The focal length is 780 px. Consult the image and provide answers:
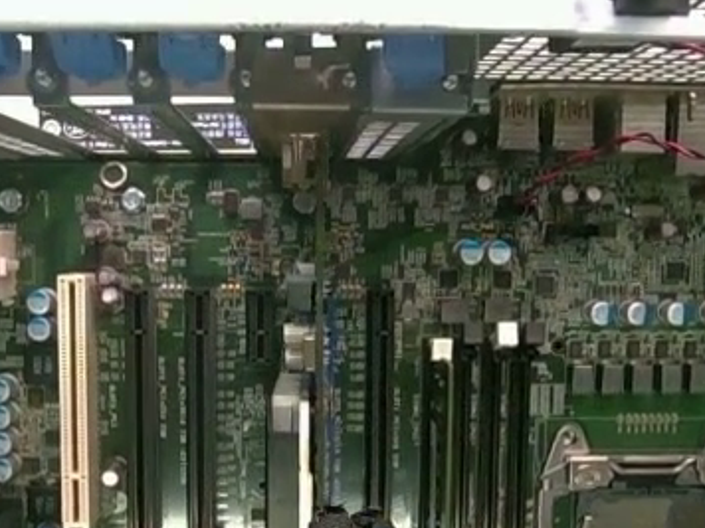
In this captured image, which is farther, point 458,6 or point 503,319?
point 503,319

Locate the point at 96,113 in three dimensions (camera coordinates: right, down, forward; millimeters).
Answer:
(-57, -34, 173)

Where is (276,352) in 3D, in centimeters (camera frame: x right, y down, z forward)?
(-2.6, 3.1, 26.7)

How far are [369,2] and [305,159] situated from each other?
0.081 m

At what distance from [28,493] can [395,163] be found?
0.170 meters

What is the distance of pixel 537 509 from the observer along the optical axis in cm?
27.5

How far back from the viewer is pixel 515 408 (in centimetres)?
27.3

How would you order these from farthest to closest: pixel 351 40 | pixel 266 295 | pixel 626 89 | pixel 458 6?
pixel 266 295
pixel 626 89
pixel 351 40
pixel 458 6

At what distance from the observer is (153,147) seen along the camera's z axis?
23.5cm

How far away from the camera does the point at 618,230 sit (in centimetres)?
27.5

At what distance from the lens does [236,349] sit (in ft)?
0.876

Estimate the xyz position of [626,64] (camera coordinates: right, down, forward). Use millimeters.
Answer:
(73, -53, 212)

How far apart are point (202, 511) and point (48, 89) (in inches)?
6.51

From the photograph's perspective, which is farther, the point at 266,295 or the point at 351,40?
the point at 266,295

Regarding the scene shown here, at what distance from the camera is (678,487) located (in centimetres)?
27.8

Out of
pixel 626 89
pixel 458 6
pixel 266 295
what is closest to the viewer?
pixel 458 6

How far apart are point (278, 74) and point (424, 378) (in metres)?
0.144

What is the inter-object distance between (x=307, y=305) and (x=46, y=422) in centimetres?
12.2

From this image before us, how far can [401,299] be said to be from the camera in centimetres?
27.1

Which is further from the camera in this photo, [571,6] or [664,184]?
[664,184]

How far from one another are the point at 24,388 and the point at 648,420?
0.218 metres

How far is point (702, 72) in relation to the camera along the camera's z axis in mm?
222

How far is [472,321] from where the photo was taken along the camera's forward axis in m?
0.271
